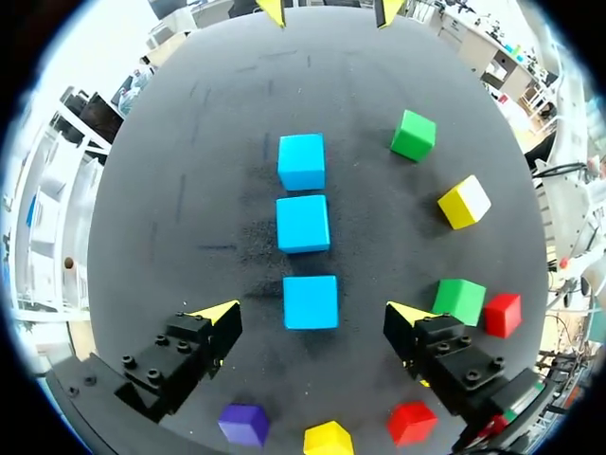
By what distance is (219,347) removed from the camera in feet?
0.242

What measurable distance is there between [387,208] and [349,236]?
0.126ft

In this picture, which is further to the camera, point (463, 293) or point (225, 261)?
point (225, 261)

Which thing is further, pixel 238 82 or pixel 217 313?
pixel 238 82

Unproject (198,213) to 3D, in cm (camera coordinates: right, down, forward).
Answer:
(-9.7, -1.5, 15.0)

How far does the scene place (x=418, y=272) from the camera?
136 mm

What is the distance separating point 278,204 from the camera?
0.387ft

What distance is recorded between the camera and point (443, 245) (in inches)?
5.46

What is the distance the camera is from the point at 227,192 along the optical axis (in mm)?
153

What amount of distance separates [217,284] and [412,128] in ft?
0.643

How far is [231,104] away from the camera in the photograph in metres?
0.176

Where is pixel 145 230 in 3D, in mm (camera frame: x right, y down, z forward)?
(-168, -1, 149)

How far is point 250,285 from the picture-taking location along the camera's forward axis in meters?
0.138

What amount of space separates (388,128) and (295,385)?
0.779 ft

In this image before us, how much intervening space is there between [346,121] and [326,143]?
3.4 centimetres

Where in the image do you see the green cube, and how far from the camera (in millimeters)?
[461, 300], 102 millimeters

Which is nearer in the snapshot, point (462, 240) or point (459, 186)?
point (459, 186)

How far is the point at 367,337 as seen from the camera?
0.418 ft
